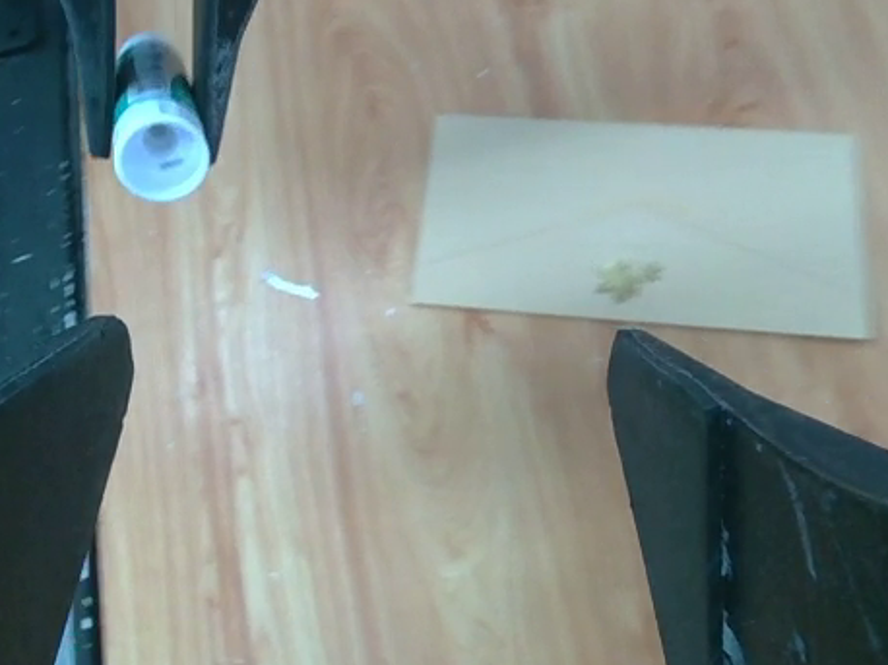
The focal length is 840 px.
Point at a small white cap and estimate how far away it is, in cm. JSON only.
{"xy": [158, 140], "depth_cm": 17.2}
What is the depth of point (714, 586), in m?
0.095
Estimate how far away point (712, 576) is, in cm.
9.5
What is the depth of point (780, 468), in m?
0.080
